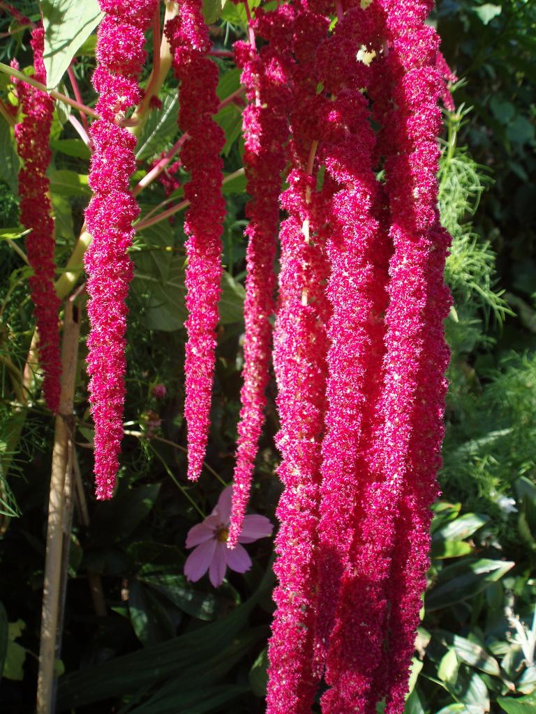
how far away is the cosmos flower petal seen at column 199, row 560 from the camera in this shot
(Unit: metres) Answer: Approx. 0.873 metres.
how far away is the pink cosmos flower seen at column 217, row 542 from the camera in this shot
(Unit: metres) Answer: Approx. 0.875 metres.
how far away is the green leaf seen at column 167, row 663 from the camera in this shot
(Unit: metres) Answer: Approx. 0.836 metres.
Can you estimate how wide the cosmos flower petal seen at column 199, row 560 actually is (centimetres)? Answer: Approx. 1.9 centimetres.
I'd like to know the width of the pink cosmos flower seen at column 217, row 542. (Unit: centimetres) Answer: Approx. 7.5 centimetres.
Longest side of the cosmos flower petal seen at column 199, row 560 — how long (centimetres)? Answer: Approx. 3.8 centimetres.
